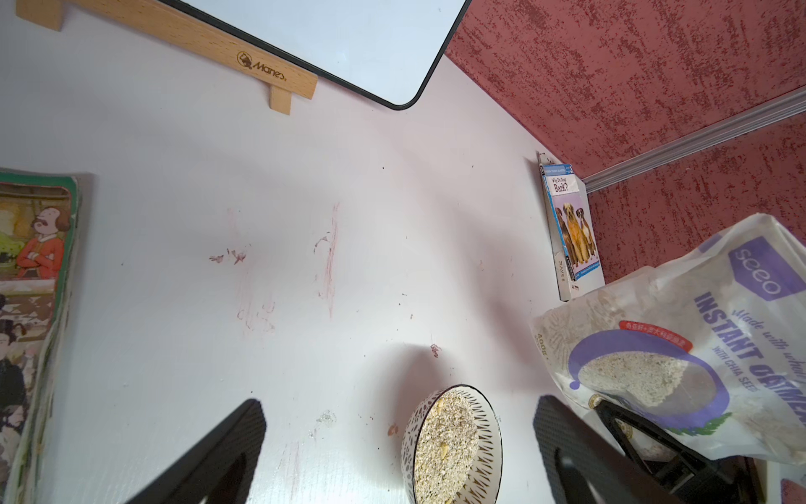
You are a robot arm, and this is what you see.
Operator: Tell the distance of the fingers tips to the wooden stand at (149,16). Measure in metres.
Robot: 0.273 metres from the fingertips.
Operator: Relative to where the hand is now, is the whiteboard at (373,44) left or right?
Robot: I'd say left.
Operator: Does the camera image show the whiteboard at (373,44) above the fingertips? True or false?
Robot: True.
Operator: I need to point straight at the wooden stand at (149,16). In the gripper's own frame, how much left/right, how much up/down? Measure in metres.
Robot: The in-plane displacement from the gripper axis to the wooden stand at (149,16) amounts to 0.167 metres left and 0.133 metres up.
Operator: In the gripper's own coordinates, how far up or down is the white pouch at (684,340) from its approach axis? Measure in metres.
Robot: The TCP, moving up or down in gripper coordinates to center on the white pouch at (684,340), needs to go 0.059 metres down.
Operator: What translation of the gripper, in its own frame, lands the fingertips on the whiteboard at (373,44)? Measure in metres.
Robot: Using the gripper's own axes, the move from the fingertips to the whiteboard at (373,44) is 0.025 metres left, 0.129 metres up and 0.251 metres forward.
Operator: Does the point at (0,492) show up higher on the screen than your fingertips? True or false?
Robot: False.
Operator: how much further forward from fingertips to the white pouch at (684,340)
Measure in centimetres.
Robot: 9.2 centimetres in the pointing direction.
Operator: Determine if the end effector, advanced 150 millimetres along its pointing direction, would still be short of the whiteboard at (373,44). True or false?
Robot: True.
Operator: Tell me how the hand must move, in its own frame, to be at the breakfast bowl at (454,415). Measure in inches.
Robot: Shift 2.0 inches right, 6.2 inches down and 4.2 inches forward.
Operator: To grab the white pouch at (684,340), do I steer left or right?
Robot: Right!
